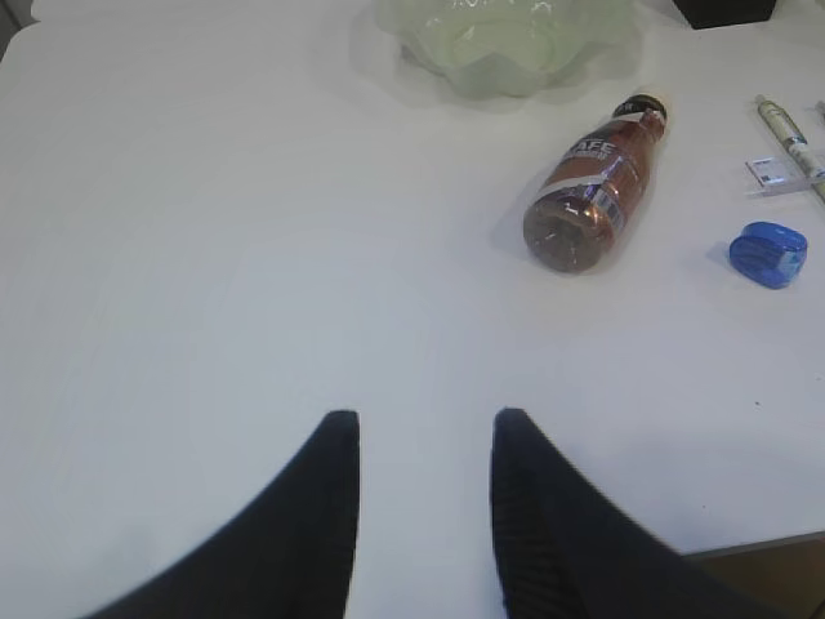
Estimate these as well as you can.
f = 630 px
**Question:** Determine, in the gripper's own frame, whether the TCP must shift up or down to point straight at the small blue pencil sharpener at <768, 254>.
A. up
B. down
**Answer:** B. down

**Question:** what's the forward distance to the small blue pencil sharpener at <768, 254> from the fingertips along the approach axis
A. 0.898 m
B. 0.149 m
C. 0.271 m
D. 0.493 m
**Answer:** C. 0.271 m

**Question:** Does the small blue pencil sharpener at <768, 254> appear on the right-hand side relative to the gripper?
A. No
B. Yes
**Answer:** B. Yes

